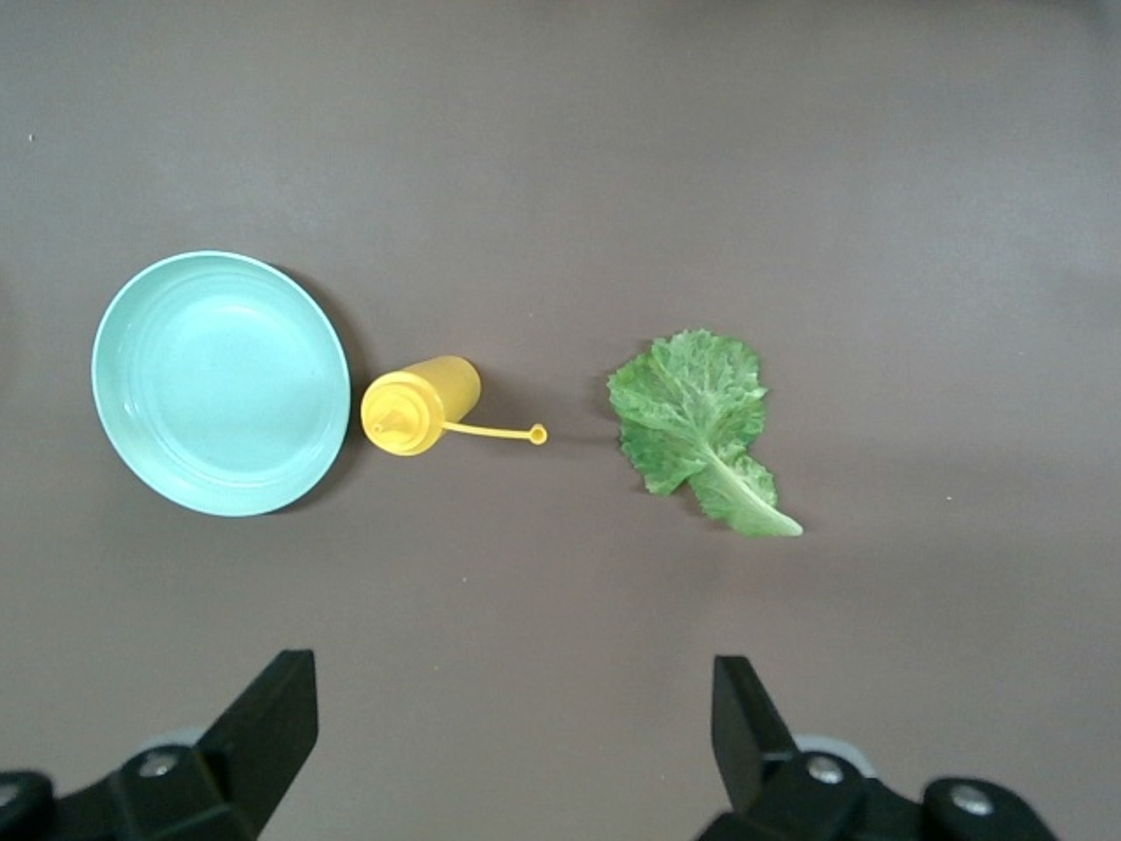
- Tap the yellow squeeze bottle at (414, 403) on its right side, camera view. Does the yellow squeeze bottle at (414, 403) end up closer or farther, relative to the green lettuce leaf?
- Farther
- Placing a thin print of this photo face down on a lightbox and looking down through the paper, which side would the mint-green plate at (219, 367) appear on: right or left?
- Right
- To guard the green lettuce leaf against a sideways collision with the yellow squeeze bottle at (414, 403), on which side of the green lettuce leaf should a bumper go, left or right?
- Left
